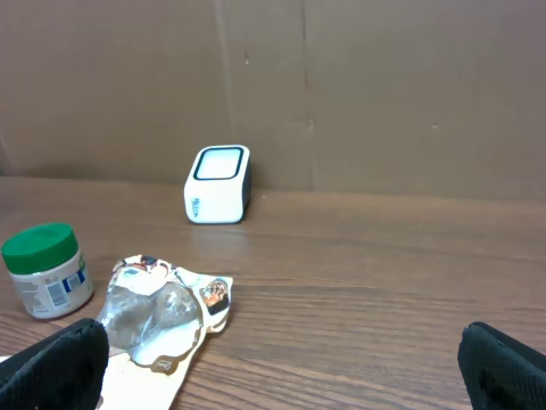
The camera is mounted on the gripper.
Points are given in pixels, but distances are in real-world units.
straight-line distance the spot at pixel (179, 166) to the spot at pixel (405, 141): 0.433 m.
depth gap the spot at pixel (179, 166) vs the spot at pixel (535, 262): 0.330 m.
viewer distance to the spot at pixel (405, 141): 0.579 m.
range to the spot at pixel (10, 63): 0.780 m.
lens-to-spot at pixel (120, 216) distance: 0.631 m.
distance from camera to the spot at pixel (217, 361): 0.331 m.
